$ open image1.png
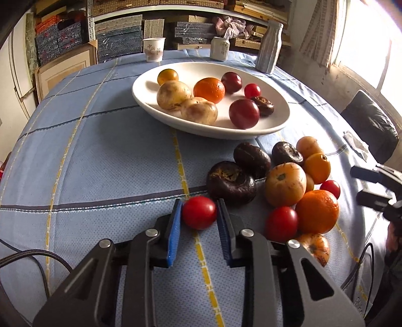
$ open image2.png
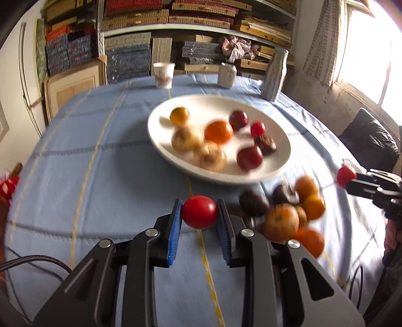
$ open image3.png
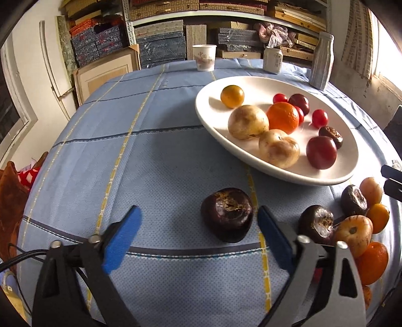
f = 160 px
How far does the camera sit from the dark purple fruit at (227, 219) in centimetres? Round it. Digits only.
10
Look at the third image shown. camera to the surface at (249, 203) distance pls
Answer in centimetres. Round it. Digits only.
11
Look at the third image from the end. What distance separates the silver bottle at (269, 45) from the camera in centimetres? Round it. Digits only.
36
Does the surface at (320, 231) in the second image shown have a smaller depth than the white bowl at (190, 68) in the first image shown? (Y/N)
Y
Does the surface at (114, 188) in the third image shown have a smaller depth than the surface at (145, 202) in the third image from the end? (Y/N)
N
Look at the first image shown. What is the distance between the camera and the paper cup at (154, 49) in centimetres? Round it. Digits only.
37
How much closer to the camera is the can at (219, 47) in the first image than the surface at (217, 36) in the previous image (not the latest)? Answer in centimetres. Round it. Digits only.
66
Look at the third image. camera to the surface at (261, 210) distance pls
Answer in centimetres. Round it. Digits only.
10
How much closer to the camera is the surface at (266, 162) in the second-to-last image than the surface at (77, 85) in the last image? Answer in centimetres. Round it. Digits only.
67
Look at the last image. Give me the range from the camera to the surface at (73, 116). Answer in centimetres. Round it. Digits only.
28
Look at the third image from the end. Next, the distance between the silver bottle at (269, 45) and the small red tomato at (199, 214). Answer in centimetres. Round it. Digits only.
56
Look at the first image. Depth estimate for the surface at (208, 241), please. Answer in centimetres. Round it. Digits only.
11
